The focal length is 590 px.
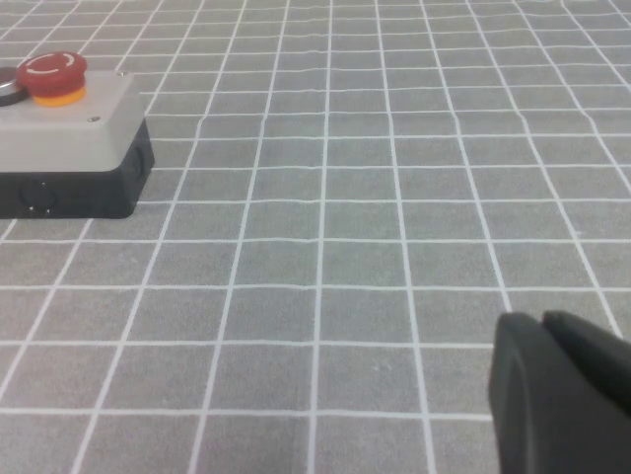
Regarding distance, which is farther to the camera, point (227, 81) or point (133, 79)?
point (227, 81)

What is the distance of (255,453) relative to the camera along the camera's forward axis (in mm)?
246

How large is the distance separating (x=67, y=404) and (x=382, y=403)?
0.140 m

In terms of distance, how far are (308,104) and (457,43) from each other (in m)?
0.180

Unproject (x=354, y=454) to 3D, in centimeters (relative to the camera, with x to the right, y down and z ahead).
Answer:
(1.9, 8.6, 24.4)

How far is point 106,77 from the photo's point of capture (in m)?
0.373

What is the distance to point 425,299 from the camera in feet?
1.017

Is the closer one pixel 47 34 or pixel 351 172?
pixel 351 172

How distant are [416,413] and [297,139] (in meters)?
0.243

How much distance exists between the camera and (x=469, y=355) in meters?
0.281

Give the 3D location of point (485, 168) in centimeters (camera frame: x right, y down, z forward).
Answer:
(12.0, -5.1, 40.3)

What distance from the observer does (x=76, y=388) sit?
27.5 cm

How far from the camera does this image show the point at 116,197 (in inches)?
14.31

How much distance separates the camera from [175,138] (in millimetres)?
448

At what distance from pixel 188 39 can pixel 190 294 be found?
373 millimetres

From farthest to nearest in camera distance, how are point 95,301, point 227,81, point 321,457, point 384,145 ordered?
1. point 227,81
2. point 384,145
3. point 95,301
4. point 321,457

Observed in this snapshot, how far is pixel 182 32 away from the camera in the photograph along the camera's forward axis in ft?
2.031

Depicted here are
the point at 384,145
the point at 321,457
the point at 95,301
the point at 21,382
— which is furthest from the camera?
the point at 384,145

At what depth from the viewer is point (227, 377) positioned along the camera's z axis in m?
0.276

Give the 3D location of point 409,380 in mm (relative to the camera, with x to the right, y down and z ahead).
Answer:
(46, 62, 271)

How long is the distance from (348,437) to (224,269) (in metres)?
0.124

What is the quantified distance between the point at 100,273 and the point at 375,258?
0.154 m

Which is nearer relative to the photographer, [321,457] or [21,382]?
[321,457]
